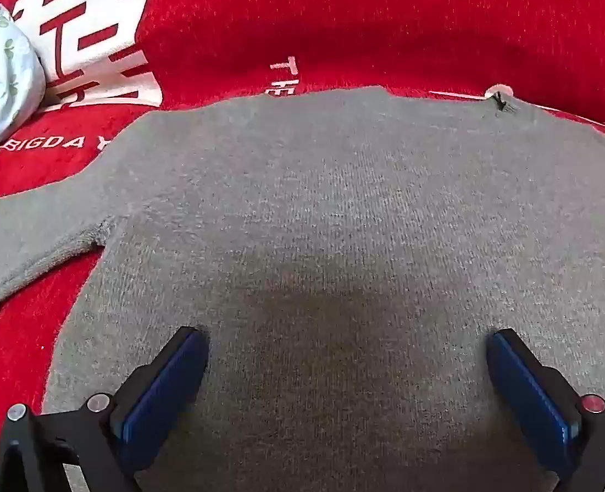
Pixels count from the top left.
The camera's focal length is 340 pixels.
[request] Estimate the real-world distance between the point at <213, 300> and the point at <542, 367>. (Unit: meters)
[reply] roughly 0.113 m
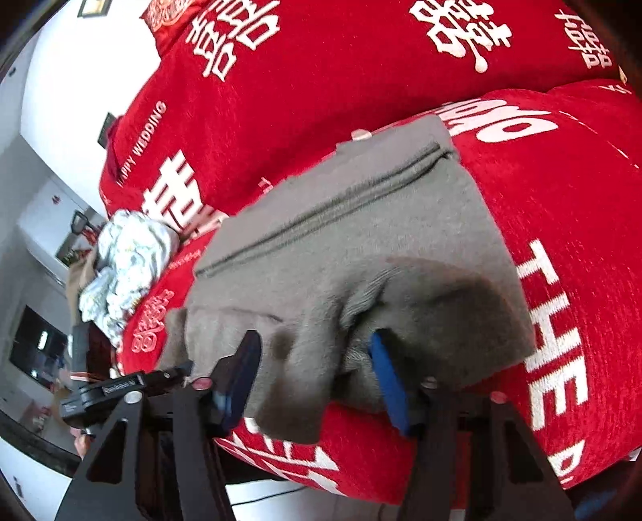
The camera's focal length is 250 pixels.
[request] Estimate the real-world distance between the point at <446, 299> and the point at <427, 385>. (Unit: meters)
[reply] roughly 0.050 m
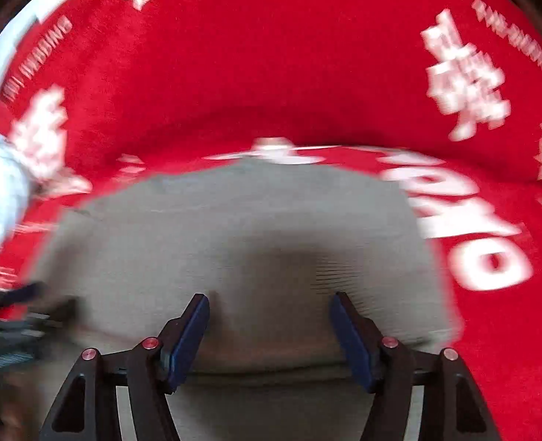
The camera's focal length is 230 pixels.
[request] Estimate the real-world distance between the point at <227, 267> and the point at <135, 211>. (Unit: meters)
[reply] roughly 0.151 m
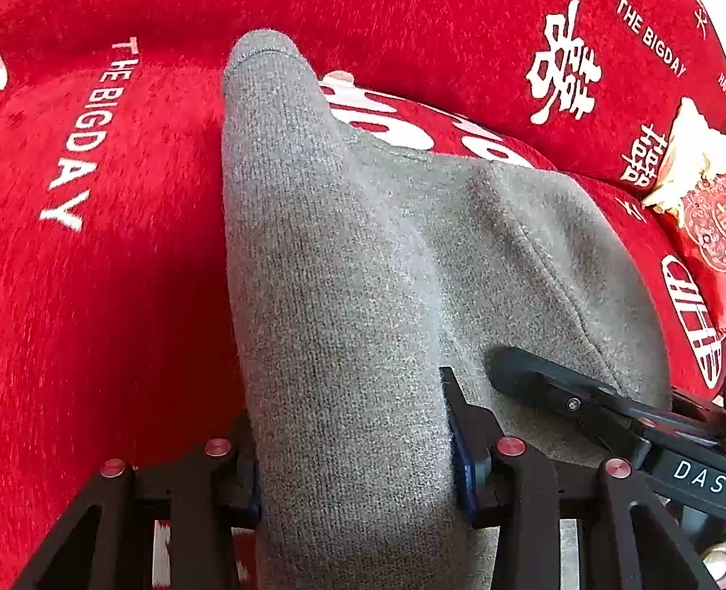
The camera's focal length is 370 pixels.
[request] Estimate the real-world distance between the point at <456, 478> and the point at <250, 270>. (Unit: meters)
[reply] roughly 0.075 m
